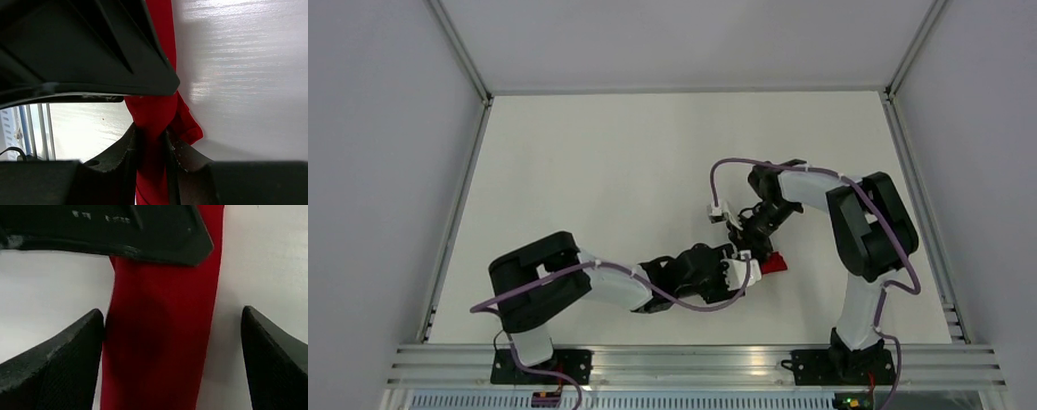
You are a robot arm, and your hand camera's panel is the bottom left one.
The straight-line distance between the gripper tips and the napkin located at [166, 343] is 15 mm.
